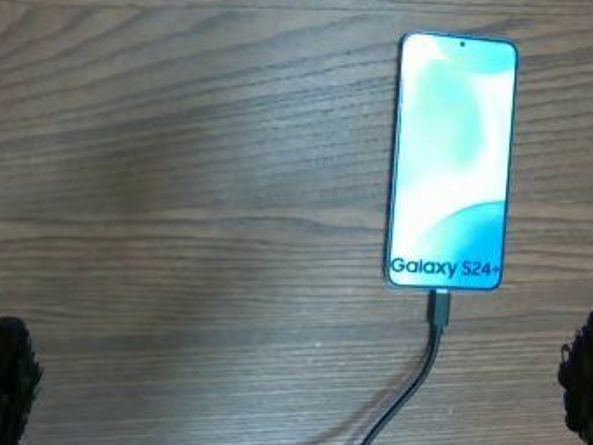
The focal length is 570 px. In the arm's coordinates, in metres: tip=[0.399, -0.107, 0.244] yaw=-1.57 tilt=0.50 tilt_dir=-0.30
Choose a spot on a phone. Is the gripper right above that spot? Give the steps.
Phone: at (456, 100)
Where the gripper would land: (245, 213)
Error right in the image ~ 0.129 m
Error up in the image ~ 0.070 m
Image right, in the arm's axes = (cos(yaw), sin(yaw)) = (cos(-1.57), sin(-1.57)) = (0.001, -1.000)
Image up, in the arm's axes = (-sin(yaw), cos(yaw)) = (1.000, 0.001)
Move = error right * image right + error up * image up = 0.129 * (0.001, -1.000) + 0.070 * (1.000, 0.001) = (0.070, -0.129) m
Target = tip + move = (0.399, -0.107) + (0.070, -0.129) = (0.469, -0.236) m
Distance to move = sqrt(0.070**2 + (-0.129)**2) = 0.147 m
Lined up (within 0.02 m)? 0.147 >= 0.02, so no
